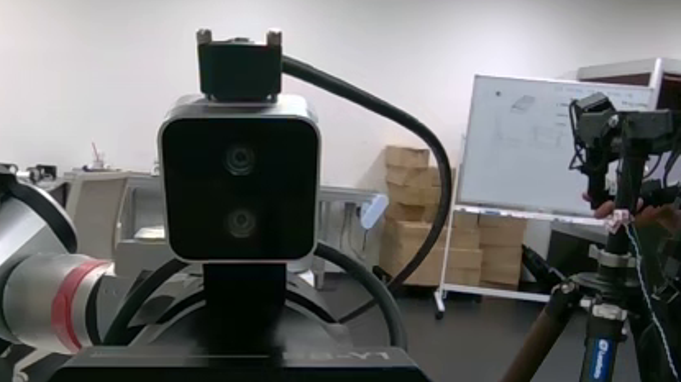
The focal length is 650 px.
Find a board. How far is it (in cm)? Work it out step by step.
Position in the image: (516, 143)
Endpoints: (546, 213), (561, 81)
Size in pixels = √((561 - 546)² + (213 - 81)²) = 133 px
Real size ≈ 86.9 cm
Depth = focal length · real size / size in pixels = 650 · 86.9 / 133 = 424.7 cm
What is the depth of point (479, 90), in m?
4.30
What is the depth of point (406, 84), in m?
5.20
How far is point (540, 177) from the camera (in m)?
4.33
